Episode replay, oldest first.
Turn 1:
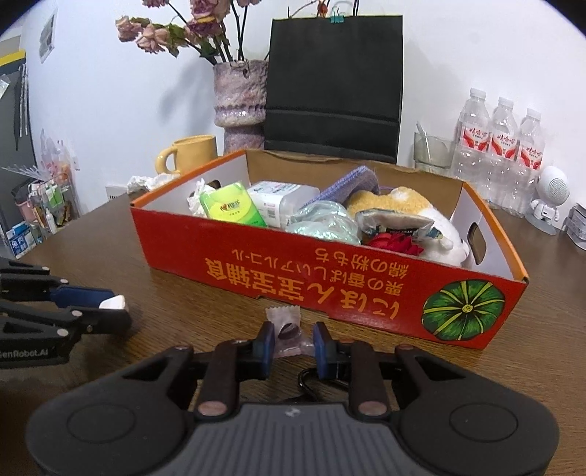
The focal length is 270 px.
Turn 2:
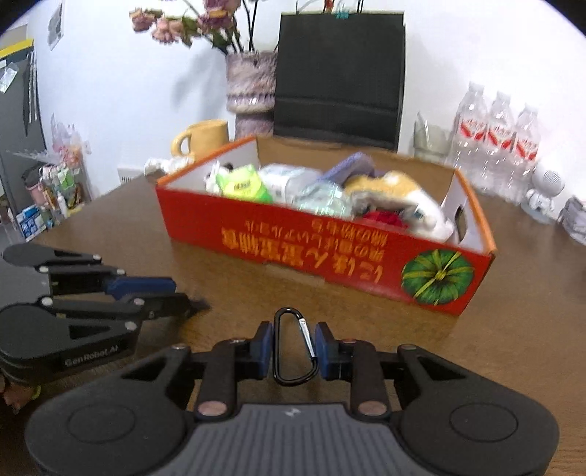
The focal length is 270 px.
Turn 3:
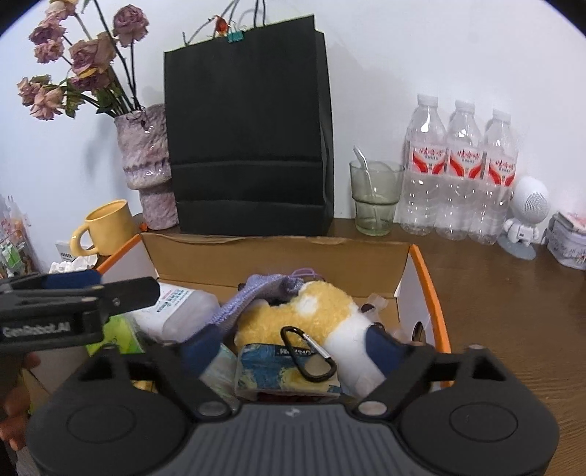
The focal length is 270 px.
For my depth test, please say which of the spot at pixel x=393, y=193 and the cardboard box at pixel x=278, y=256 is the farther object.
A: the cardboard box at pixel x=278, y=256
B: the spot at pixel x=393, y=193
B

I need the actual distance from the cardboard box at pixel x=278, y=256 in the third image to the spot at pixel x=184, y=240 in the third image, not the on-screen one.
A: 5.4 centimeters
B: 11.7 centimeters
B

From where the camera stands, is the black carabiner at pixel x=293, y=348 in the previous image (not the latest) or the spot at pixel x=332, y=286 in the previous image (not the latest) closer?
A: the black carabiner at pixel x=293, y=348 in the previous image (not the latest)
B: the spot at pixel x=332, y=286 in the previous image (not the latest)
A

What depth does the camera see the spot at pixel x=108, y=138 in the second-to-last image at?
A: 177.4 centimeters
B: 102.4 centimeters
B

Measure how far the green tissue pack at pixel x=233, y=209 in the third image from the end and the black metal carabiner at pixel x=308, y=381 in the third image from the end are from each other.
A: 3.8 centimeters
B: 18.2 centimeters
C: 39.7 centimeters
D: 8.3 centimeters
B

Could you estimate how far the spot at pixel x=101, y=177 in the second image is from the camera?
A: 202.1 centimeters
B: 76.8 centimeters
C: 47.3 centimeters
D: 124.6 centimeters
D

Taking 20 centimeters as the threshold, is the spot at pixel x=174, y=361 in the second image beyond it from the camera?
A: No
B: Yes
A

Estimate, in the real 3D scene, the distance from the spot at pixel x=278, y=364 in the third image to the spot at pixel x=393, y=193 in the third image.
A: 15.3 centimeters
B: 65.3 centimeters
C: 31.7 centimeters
C

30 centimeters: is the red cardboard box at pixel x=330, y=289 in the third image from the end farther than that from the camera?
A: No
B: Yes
A

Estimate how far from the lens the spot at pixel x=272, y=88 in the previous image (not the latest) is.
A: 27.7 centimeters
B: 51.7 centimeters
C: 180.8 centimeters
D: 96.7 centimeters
B

